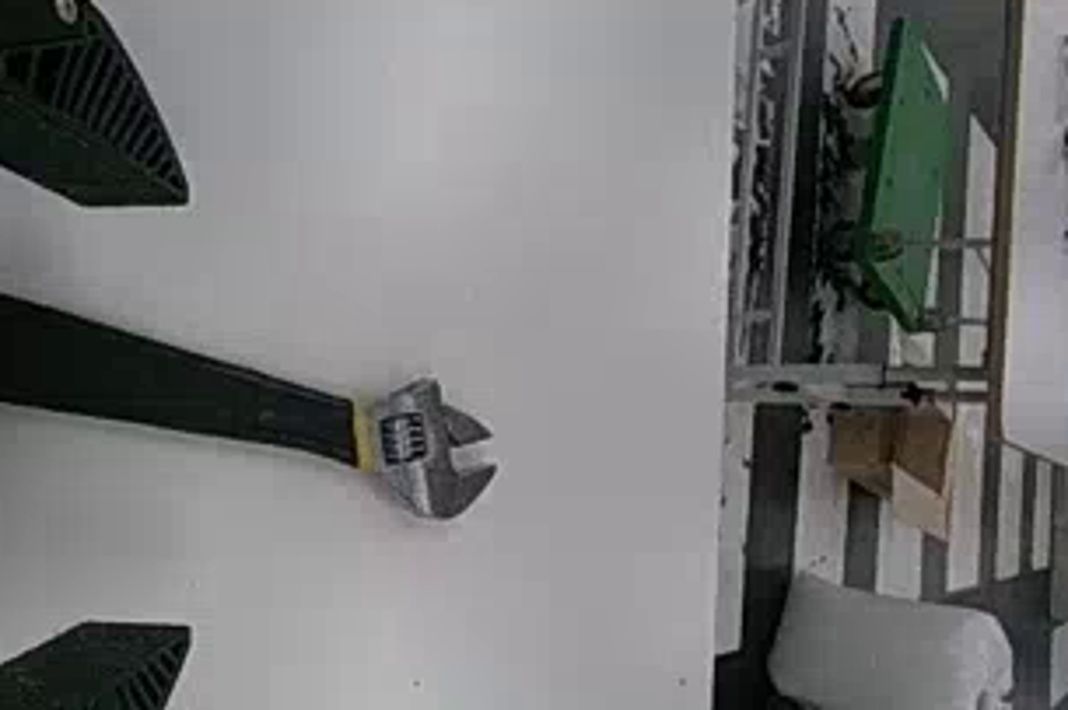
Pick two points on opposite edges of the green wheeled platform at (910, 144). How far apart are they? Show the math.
True size ≈ 90.6 cm
Opposite edges: (887, 314), (924, 43)
Size in pixels = sqrt((924 - 887)^2 + (314 - 43)^2) = 274 px
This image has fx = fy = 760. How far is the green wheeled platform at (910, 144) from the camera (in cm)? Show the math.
Depth = focal length * true size / size in pixels = 760 * 90.6 / 274 = 251.3 cm
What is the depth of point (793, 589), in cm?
221.3
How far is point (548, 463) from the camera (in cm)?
33.0
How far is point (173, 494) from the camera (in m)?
0.218
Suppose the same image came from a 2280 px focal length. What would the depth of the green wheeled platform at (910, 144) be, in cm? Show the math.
Depth = focal length * true size / size in pixels = 2280 * 90.6 / 274 = 753.9 cm
